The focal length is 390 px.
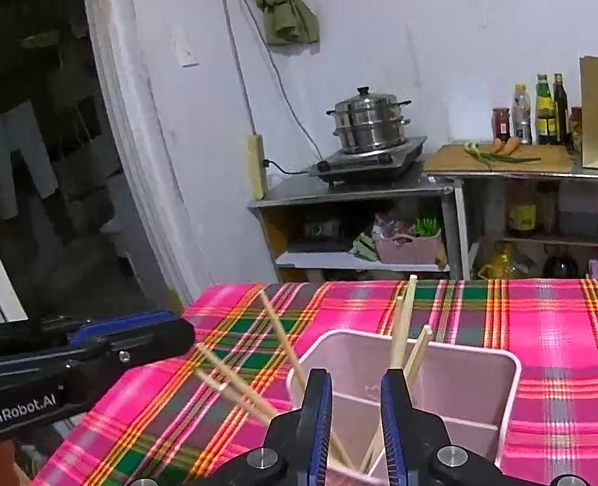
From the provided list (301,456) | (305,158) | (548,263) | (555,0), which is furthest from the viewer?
(305,158)

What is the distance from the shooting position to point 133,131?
1142 mm

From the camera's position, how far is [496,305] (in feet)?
1.569

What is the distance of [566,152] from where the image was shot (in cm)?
99.6

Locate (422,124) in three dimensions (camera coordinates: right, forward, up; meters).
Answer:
(0.480, 1.467, 0.486)

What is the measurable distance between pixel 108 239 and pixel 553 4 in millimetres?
3026

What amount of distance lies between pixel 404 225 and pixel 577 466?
1038 millimetres

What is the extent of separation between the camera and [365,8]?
137.7 centimetres

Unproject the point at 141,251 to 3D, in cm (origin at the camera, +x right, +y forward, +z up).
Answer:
(-82.7, 192.9, -3.0)

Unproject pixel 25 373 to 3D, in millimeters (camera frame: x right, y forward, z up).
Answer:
(-94, 102, -40)

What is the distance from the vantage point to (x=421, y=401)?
10.24 inches

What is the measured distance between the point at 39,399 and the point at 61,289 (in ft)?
10.785

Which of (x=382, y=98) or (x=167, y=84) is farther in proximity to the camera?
(x=382, y=98)

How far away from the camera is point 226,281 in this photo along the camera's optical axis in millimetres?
1390

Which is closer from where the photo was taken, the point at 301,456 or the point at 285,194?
the point at 301,456

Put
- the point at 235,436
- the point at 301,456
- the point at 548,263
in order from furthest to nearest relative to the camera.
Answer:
the point at 548,263 → the point at 235,436 → the point at 301,456

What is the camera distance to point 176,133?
1187mm

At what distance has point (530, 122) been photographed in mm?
1202

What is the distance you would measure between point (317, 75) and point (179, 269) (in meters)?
0.998

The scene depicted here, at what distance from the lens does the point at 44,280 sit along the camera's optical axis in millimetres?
2672

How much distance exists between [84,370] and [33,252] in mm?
3209

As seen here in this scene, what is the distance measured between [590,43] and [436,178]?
82.3cm
